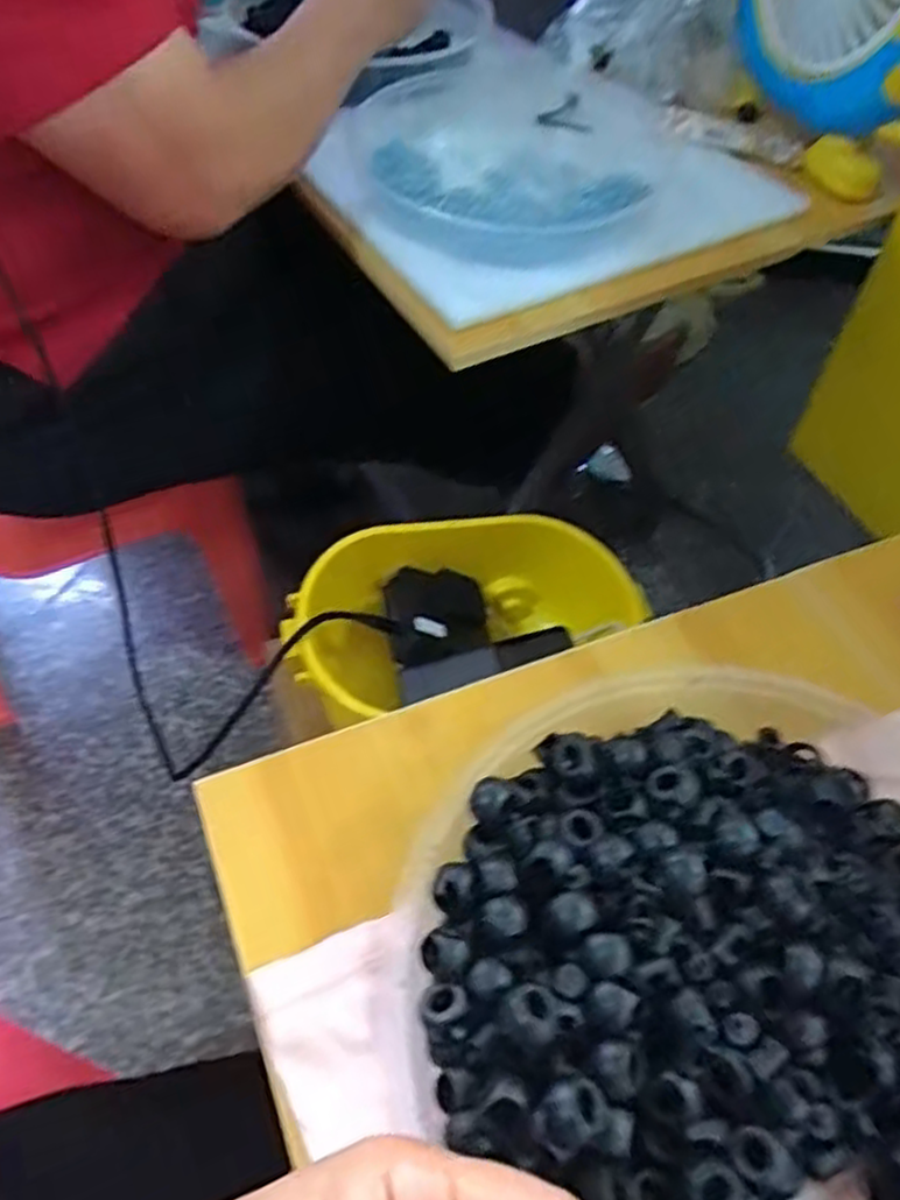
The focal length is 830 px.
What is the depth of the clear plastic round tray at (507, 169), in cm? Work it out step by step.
Edges: (363, 166), (652, 190)
Physical span ≈ 23.0 cm
Apparent span = √((652 - 363)² + (190 - 166)²) = 290 px
Depth = focal length × physical span / apparent span = 830 × 23.0 / 290 = 65.8 cm
